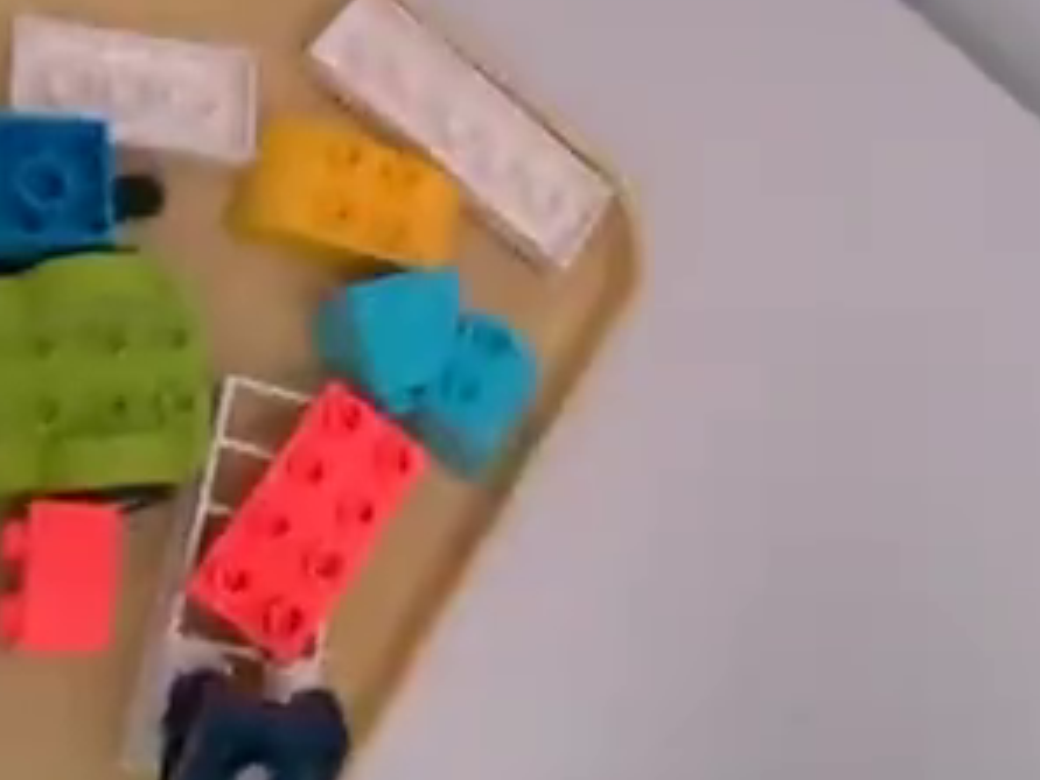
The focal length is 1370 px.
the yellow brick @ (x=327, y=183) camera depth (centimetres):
37
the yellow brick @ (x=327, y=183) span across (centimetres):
3
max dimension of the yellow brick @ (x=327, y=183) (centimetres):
6
